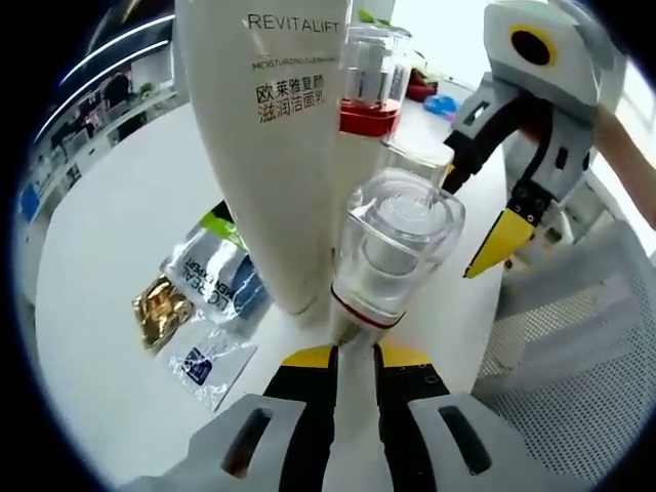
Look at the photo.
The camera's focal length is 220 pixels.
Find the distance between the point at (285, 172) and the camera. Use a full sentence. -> The point at (285, 172) lies at roughly 53 mm from the camera.
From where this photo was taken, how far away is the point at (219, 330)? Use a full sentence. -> Looking through the camera, the point at (219, 330) is about 132 mm away.
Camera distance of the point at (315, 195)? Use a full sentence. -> Along the camera's viewing axis, the point at (315, 195) is 70 mm out.
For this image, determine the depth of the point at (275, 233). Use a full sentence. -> The distance from the camera to the point at (275, 233) is 66 mm.
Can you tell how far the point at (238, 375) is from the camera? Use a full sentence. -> The camera is separated from the point at (238, 375) by 117 mm.
